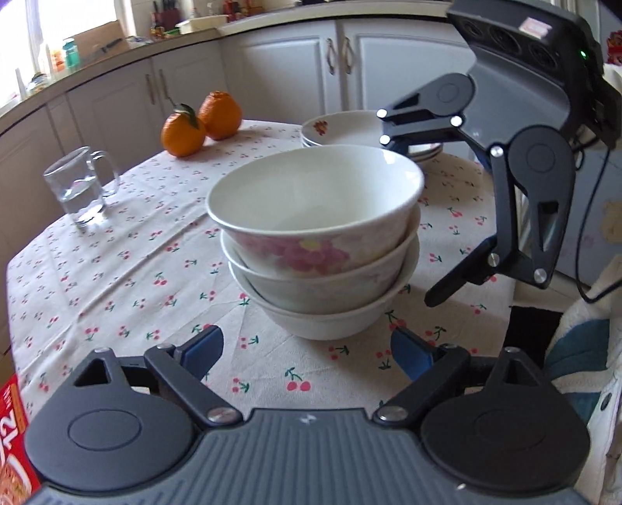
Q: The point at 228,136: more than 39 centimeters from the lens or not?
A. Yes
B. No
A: A
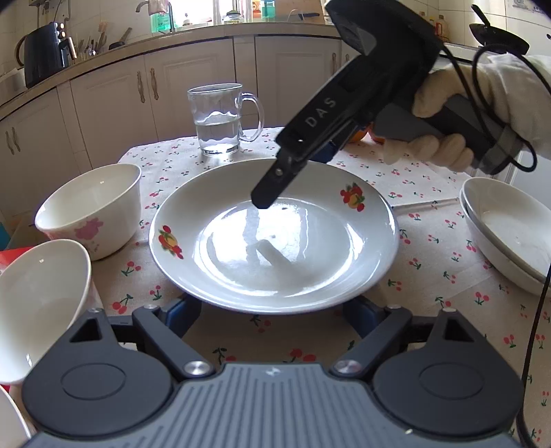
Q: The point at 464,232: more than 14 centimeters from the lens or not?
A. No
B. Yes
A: B
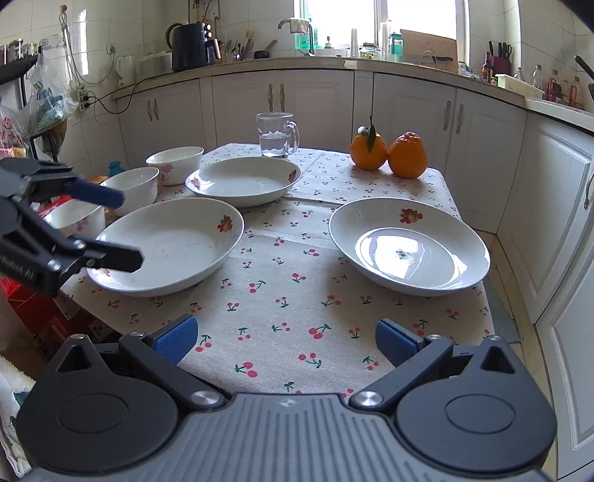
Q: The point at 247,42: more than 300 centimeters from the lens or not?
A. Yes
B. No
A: B
